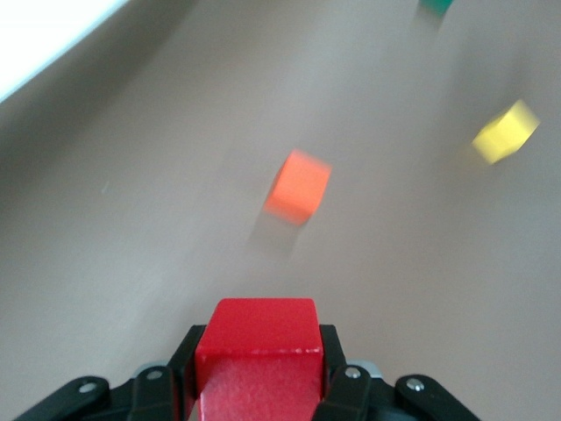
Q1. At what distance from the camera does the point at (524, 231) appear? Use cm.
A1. Around 51.2cm

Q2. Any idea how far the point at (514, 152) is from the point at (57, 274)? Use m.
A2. Around 0.668m

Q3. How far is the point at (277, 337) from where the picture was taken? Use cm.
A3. Around 13.5cm

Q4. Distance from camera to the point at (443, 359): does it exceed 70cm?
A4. No

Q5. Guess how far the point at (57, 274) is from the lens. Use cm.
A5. Around 31.2cm

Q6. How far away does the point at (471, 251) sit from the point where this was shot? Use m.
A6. Around 0.468m

